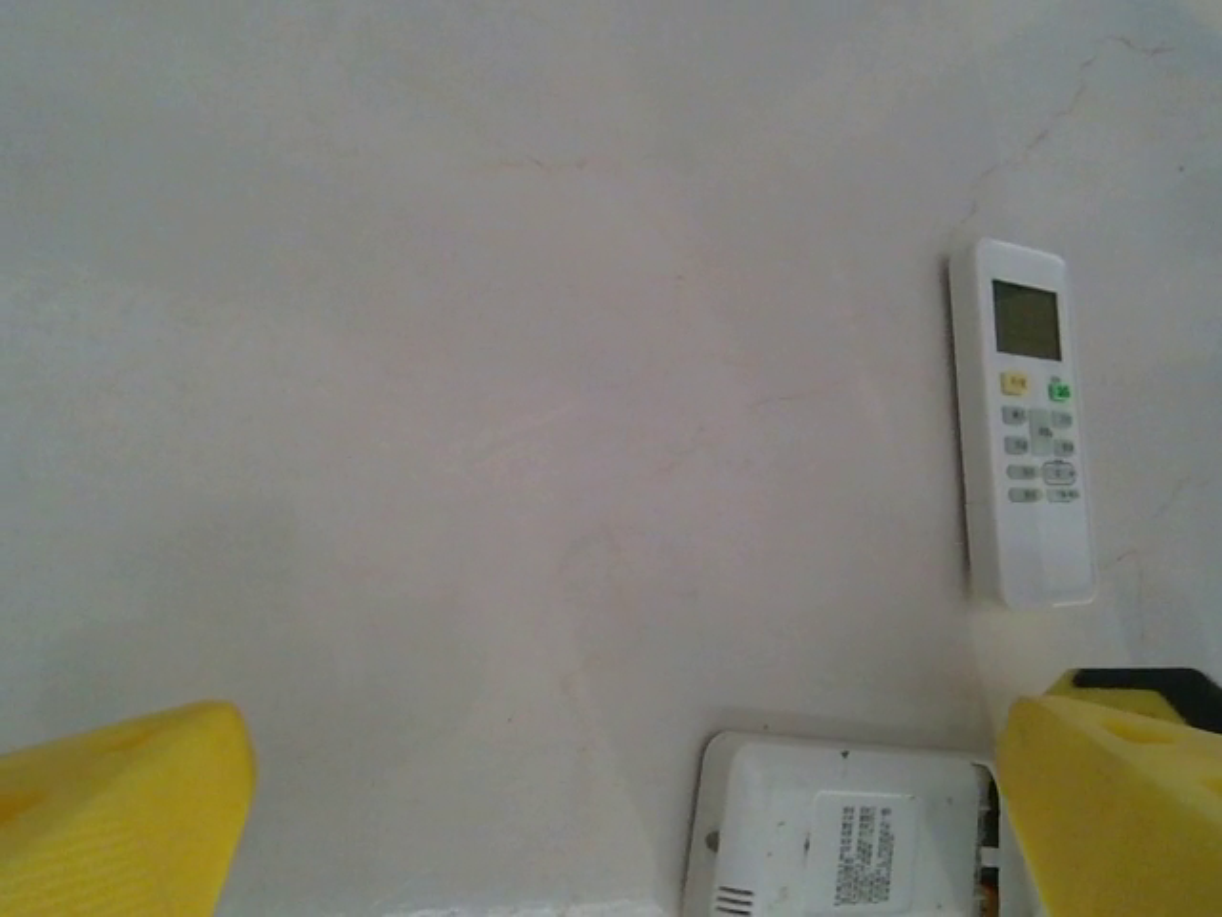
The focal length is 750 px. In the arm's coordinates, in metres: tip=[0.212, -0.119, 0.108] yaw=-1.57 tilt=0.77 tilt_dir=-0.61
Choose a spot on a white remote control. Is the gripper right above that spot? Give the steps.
White remote control: at (1020, 405)
Spot straight below the gripper: (426, 662)
Error right in the image ≈ 0.202 m
Error up in the image ≈ 0.077 m
Image right, in the arm's axes = (cos(yaw), sin(yaw)) = (cos(-1.57), sin(-1.57)) = (0.001, -1.000)
Image up, in the arm's axes = (-sin(yaw), cos(yaw)) = (1.000, 0.001)
Move = error right × image right + error up × image up = 0.202 × (0.001, -1.000) + 0.077 × (1.000, 0.001) = (0.077, -0.202) m
Goal = tip + move = (0.212, -0.119) + (0.077, -0.202) = (0.289, -0.321) m
Length of the move = √(0.077² + (-0.202)²) = 0.216 m
Lined up (within 0.02 m)? 0.216 ≥ 0.02, so no
